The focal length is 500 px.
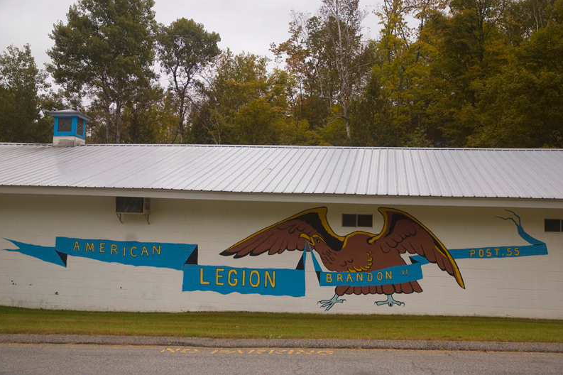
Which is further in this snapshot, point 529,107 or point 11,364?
point 529,107

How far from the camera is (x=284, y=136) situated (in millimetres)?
31750

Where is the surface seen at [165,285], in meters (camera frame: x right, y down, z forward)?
(-2.54, 2.16, 10.95)

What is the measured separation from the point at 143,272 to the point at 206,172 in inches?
106

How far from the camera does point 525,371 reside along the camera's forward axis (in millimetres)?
6131

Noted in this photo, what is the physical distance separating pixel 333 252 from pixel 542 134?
16117mm

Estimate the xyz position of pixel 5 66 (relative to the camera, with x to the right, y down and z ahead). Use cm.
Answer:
(-2314, -1014, 4173)

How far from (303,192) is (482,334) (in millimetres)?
4108

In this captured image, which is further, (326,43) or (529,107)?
(326,43)

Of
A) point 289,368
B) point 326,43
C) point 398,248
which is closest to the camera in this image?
point 289,368

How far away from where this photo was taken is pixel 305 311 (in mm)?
10524

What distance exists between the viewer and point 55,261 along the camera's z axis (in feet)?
37.4

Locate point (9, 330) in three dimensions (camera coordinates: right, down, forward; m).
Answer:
(-4.66, 2.45, 8.54)

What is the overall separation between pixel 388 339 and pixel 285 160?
620 cm

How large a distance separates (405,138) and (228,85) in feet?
47.8

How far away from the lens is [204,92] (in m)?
39.4

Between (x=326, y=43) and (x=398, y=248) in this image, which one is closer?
(x=398, y=248)

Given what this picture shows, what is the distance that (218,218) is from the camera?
10.9 meters

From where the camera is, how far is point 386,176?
11.2 m

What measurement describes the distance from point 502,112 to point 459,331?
17.8m

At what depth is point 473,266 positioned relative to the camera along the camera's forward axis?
10183mm

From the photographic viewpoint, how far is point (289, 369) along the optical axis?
20.6 feet

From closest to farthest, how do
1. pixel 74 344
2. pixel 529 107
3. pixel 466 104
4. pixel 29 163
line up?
pixel 74 344 < pixel 29 163 < pixel 529 107 < pixel 466 104
